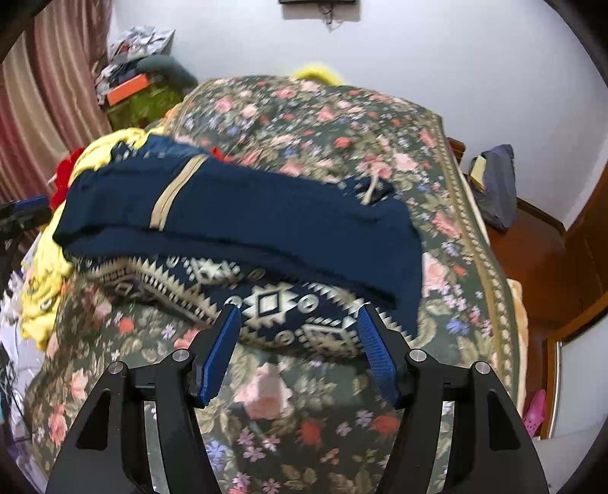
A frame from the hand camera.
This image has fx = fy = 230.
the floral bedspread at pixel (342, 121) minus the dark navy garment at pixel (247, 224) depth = 24.4 cm
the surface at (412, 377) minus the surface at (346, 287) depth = -10.2 cm
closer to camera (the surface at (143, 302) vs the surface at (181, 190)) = the surface at (181, 190)
